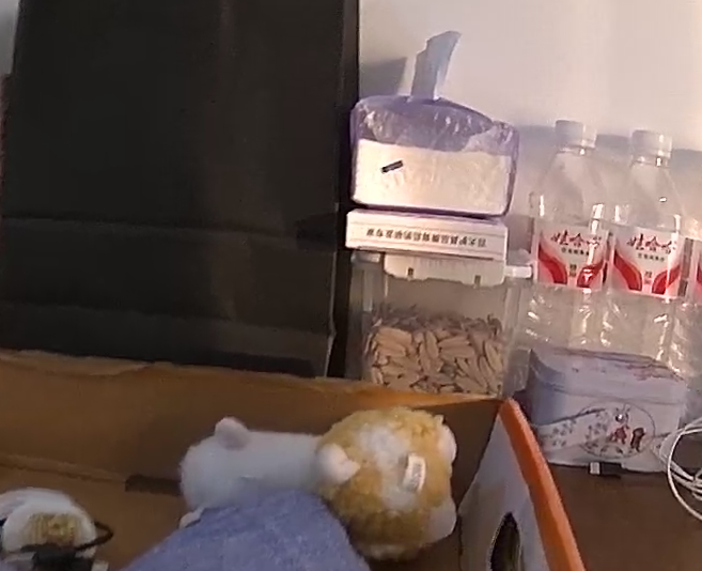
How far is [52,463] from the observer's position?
1.332ft

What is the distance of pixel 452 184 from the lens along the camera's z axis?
494mm

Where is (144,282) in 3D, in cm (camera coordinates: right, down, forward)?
(-14.5, -0.3, 54.9)

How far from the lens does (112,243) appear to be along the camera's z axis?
0.548 meters

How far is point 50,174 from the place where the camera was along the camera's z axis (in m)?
0.548

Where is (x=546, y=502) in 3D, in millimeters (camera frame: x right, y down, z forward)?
(70, 73, 264)

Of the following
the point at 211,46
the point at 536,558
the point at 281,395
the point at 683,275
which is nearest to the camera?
the point at 536,558

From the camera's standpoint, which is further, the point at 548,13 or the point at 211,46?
the point at 548,13

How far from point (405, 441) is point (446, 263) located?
221 millimetres

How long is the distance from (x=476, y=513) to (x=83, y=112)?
1.263 ft

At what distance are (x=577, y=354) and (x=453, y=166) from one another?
0.536ft

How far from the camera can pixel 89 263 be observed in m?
0.552

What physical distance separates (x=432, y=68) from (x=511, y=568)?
1.104 feet

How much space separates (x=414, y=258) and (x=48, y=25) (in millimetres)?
314

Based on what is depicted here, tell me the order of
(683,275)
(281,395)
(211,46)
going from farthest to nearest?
(683,275) > (211,46) > (281,395)

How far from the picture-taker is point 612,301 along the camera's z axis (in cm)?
58.1

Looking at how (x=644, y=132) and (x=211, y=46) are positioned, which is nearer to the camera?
(x=211, y=46)

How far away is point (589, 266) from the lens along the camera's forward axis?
57.4 cm

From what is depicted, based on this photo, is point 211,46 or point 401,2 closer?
point 211,46

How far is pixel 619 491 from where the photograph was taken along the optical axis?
1.536ft

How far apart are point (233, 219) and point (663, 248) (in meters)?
0.316

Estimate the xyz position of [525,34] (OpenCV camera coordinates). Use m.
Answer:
(0.143, -0.200, 0.604)

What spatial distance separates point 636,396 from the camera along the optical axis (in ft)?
1.641
